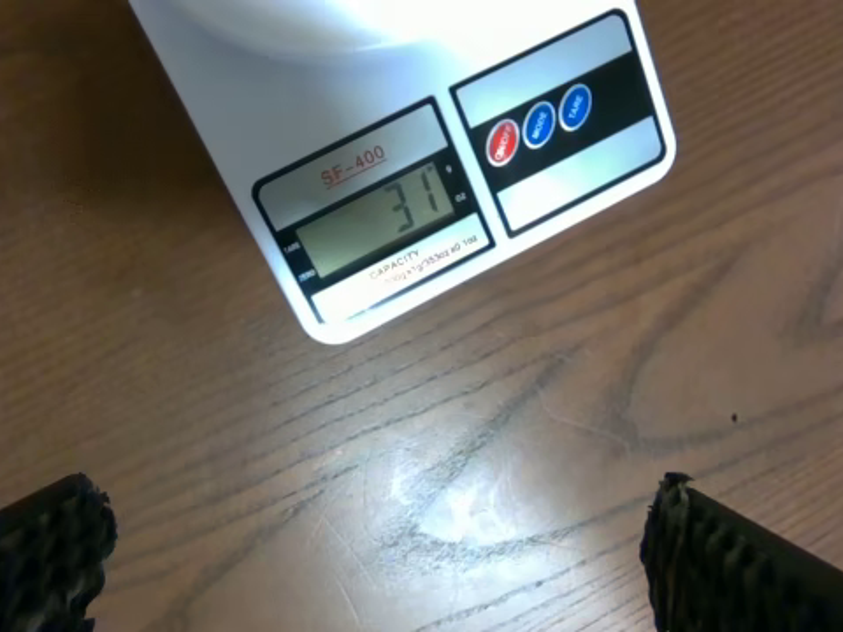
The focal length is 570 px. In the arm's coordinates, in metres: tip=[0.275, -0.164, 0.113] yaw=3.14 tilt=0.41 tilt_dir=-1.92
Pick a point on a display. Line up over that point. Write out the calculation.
Display: pixel (406, 204)
Where the gripper would land: (336, 383)
Offset right in the picture ≈ 0.022 m
Offset up in the picture ≈ 0.065 m
Picture right, in the arm's axes = (cos(yaw), sin(yaw)) = (cos(3.14), sin(3.14)) = (-1.000, 0.002)
Picture up, in the arm's axes = (-sin(yaw), cos(yaw)) = (-0.002, -1.000)
Move = offset right × picture right + offset up × picture up = 0.022 × (-1.000, 0.002) + 0.065 × (-0.002, -1.000) = (-0.022, -0.065) m
Goal = tip + move = (0.275, -0.164) + (-0.022, -0.065) = (0.253, -0.229) m
Distance to move = √((-0.022)² + (-0.065)²) = 0.069 m
Lined up before moving (within 0.02 m)? 0.069 ≥ 0.02, so no
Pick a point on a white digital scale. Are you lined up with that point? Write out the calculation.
White digital scale: pixel (418, 151)
Where the gripper would land: (336, 383)
Offset right in the picture ≈ 0.025 m
Offset up in the picture ≈ 0.082 m
Picture right, in the arm's axes = (cos(yaw), sin(yaw)) = (cos(3.14), sin(3.14)) = (-1.000, 0.002)
Picture up, in the arm's axes = (-sin(yaw), cos(yaw)) = (-0.002, -1.000)
Move = offset right × picture right + offset up × picture up = 0.025 × (-1.000, 0.002) + 0.082 × (-0.002, -1.000) = (-0.025, -0.082) m
Goal = tip + move = (0.275, -0.164) + (-0.025, -0.082) = (0.250, -0.246) m
Distance to move = √((-0.025)² + (-0.082)²) = 0.086 m
Lined up (within 0.02 m)? 0.086 ≥ 0.02, so no
